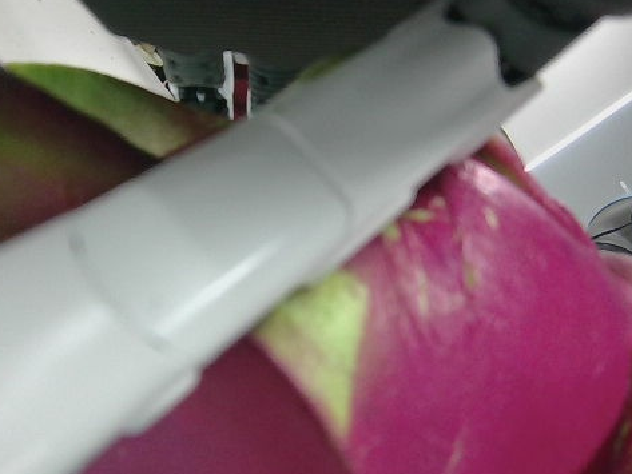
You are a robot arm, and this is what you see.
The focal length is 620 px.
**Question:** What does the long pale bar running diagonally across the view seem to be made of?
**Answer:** It seems to be made of smooth white or light grey plastic.

**Question:** So how far away from us is the dragon fruit at pixel (495, 374) in this picture? Give it in cm.
**Answer:** 9.0 centimetres

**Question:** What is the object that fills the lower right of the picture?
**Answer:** A dragon fruit

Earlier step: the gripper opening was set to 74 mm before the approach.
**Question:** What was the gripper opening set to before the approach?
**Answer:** The gripper opening was set to 74 mm.

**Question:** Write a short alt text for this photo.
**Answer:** Close-up of a pale bar crossing in front of bright pink and green produce.

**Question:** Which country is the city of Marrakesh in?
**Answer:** Morocco

